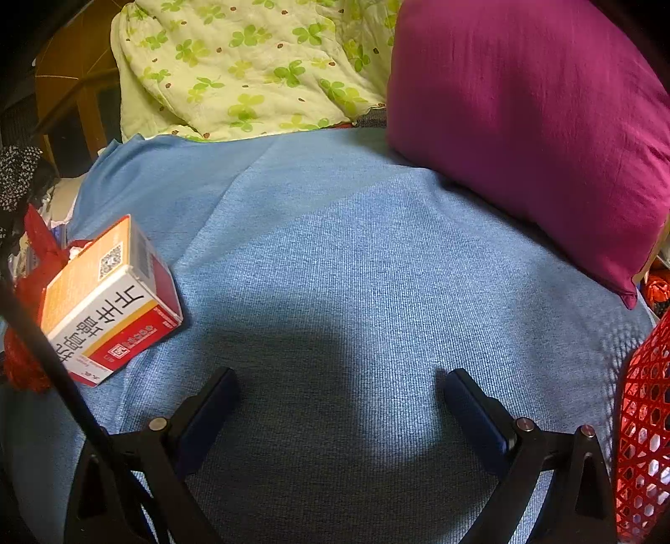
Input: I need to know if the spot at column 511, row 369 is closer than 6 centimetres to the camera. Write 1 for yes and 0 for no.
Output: 0
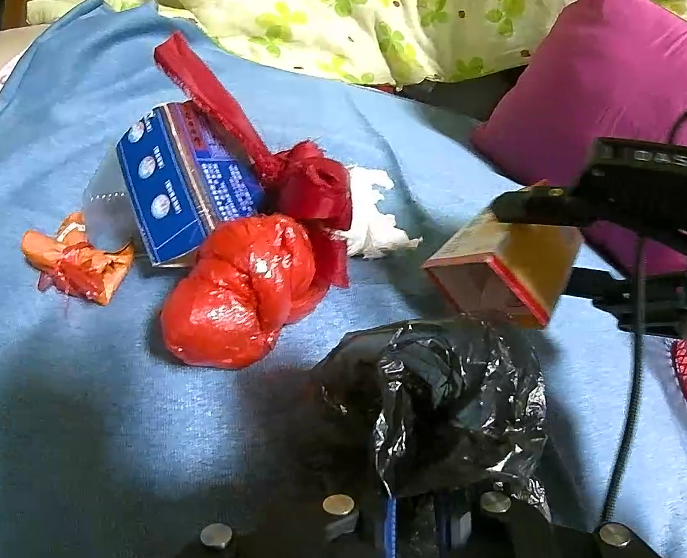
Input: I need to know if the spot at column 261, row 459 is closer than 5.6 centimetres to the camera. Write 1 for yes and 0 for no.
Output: 0
